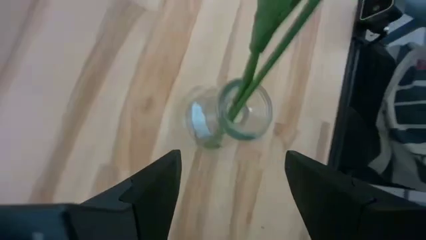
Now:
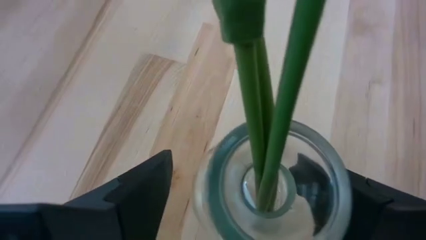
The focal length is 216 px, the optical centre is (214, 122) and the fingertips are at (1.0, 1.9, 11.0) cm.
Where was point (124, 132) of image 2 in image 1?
[104, 68]
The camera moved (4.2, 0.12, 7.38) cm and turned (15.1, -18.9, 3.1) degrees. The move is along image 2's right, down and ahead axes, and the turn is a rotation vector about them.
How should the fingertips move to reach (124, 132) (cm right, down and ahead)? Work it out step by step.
In image 1: (104, 68)
Lens distortion: small
Without the rotation = (104, 68) rotated by (-15.1, 18.9, -3.1) degrees = (184, 132)
Parallax in x = 184 - 124 = 60 px
Pixels from centre = 184 - 214 = -30 px
Depth = (focal length × move right - pixels from centre × move ahead) / parallax = (216 × 4.2 - (-30) × 7.38) / 60 = (907.2 - (-221.4)) / 60 = 1128.6 / 60 = 18.8 cm
Right of the camera = (x - centre x) × depth / focal length = (124 - 214) × 18.8 / 216 = -7.8 cm
Down from the camera = (y - centre y) × depth / focal length = (132 - 122) × 18.8 / 216 = 0.9 cm
Offset = (right, down, depth) - fingertips = (-7.8, 0.9, 18.8) - (1.0, 1.9, 11.0) = (-8.8, -1.0, 7.8) cm
Between the fingers? no
